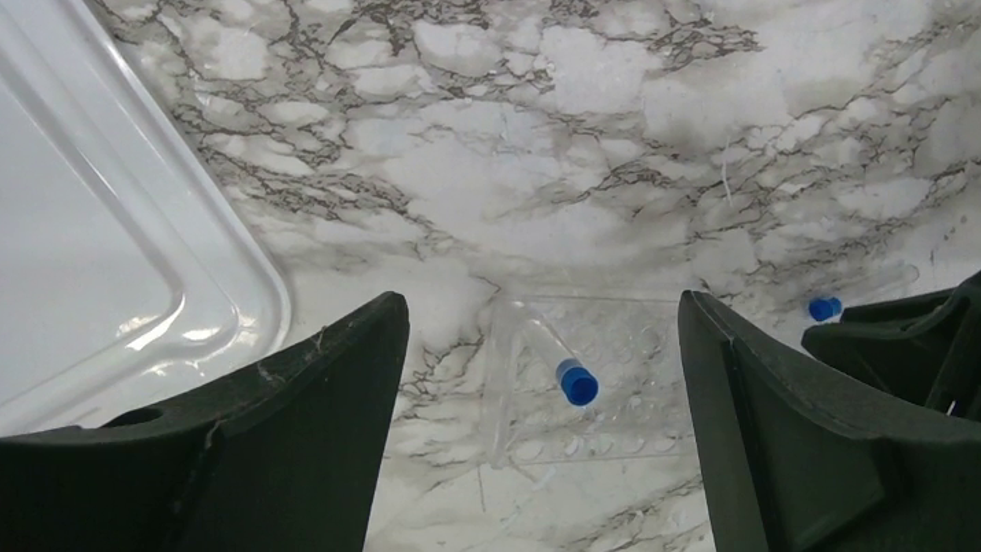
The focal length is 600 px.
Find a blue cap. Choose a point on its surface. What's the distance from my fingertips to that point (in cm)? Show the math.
Where the fingertips would meet: at (545, 304), depth ≈ 14.9 cm
Blue cap: at (575, 379), depth ≈ 22.7 cm
Ahead = object depth - fingertip depth = 22.7 - 14.9 = 7.8 cm
Right of the fingertips ≈ 0.7 cm
Down from the fingertips ≈ 3.9 cm
Distance = sqrt(ahead^2 + right^2 + down^2) = sqrt(7.8^2 + 0.7^2 + 3.9^2) = 8.7 cm
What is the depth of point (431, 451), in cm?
30.6
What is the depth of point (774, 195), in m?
0.348
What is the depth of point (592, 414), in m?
0.334
